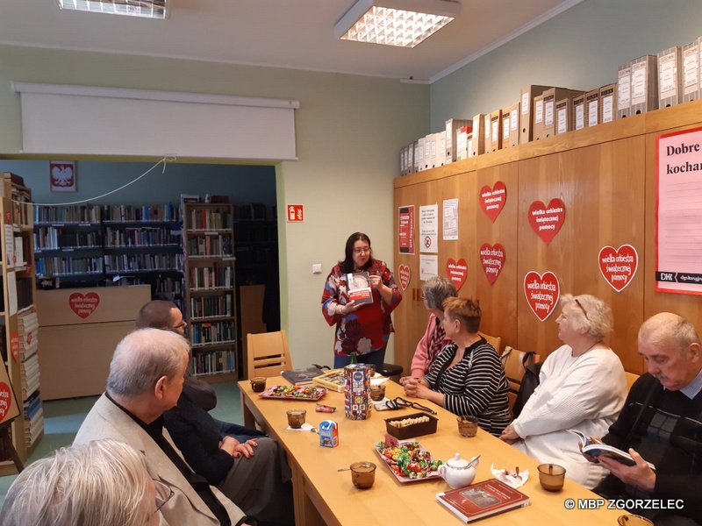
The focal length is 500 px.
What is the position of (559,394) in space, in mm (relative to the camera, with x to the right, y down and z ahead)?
(929, 585, 2219)

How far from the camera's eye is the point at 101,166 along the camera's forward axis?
784cm

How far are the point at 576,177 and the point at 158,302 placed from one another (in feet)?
7.69

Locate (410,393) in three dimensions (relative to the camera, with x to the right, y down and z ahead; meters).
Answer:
(0.31, 0.68, 2.61)

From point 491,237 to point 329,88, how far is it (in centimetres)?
221

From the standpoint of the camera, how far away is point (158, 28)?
3.56 meters

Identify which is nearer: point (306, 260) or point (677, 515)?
point (677, 515)

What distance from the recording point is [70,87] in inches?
152

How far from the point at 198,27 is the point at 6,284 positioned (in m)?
2.26

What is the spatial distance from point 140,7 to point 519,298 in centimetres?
304

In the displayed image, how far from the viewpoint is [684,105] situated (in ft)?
7.31

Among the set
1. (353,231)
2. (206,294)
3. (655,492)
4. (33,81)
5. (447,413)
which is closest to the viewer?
(655,492)

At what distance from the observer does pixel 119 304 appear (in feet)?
17.3

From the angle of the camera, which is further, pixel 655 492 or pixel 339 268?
pixel 339 268

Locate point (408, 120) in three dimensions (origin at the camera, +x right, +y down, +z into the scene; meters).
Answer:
(0.57, -1.42, 4.97)

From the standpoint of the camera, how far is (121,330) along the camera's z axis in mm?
5277

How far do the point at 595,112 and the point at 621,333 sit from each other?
47.4 inches

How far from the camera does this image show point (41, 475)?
87 cm

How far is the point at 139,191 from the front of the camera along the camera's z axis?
8023 mm

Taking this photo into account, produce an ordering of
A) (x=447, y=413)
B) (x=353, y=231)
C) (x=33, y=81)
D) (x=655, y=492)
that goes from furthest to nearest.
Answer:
(x=353, y=231)
(x=33, y=81)
(x=447, y=413)
(x=655, y=492)

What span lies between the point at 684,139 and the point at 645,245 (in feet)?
1.70

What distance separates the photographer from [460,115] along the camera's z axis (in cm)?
455
